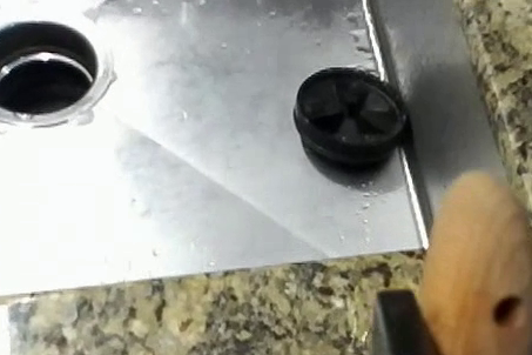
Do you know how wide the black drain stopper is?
That'd be about 86 mm.

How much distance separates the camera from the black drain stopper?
Looks like 649 mm.

